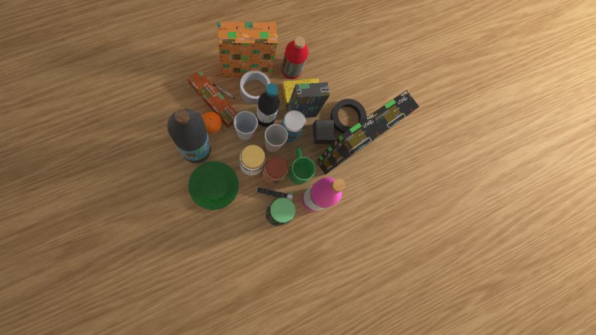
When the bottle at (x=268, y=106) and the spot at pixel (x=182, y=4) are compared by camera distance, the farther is the spot at pixel (x=182, y=4).
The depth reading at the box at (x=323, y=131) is 116.0 cm.
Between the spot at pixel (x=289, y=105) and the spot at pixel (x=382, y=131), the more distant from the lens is the spot at pixel (x=289, y=105).
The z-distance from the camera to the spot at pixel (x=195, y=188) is 110.5 cm.
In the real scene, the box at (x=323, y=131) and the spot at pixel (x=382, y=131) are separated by 27.7 cm, point to point.
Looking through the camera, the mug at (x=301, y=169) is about 117.4 cm away.
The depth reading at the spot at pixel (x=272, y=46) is 103.3 cm.
